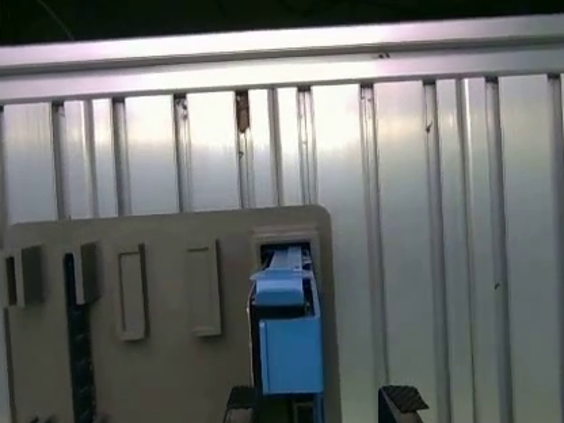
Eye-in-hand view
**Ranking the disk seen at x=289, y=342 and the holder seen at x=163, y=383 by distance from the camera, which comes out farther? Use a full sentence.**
In this photo, of the disk seen at x=289, y=342 and the holder seen at x=163, y=383, the more distant one is the holder.

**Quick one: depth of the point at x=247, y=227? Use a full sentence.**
The point at x=247, y=227 is at a depth of 0.337 meters.

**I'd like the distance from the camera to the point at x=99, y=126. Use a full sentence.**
The point at x=99, y=126 appears at a camera distance of 0.346 meters.

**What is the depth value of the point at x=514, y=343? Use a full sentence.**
The point at x=514, y=343 appears at a camera distance of 0.346 meters.

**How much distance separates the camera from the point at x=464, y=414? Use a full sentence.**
The distance between the lens and the point at x=464, y=414 is 0.348 meters.

